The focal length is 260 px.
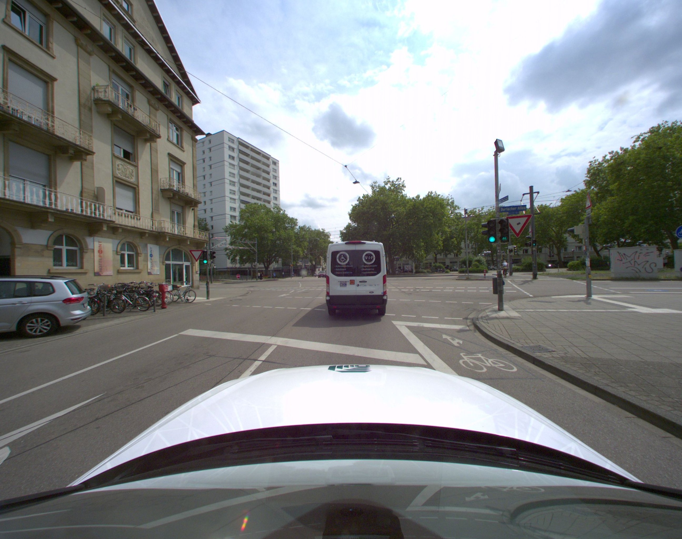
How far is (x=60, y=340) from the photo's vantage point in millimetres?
6825

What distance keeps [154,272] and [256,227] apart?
5023cm

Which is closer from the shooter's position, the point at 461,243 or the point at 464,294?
the point at 464,294

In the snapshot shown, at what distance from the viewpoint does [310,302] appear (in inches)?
495

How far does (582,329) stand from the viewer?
5.45 metres

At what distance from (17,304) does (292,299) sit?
30.3ft

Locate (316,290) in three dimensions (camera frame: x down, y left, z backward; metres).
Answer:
(1.68, 2.23, -19.17)

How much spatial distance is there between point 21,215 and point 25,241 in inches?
45.8

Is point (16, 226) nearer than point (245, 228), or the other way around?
point (16, 226)

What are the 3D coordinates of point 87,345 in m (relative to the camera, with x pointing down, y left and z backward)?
(1.84, 6.24, -6.15)

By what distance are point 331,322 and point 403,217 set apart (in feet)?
170

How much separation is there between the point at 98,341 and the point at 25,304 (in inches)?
100

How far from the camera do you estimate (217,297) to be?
17519 millimetres

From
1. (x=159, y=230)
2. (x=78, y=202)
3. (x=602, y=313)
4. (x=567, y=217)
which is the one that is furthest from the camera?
(x=567, y=217)

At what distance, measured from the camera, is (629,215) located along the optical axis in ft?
124

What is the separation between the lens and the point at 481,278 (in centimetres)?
2224

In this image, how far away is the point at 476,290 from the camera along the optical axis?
589 inches

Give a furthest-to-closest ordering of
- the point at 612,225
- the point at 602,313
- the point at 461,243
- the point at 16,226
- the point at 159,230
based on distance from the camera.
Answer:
the point at 461,243 → the point at 612,225 → the point at 159,230 → the point at 16,226 → the point at 602,313

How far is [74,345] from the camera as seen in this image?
616 cm

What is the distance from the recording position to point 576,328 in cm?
550

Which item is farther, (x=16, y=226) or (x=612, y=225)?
(x=612, y=225)

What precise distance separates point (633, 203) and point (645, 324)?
4719cm

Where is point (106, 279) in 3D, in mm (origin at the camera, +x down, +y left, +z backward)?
(687, 14359, -15344)
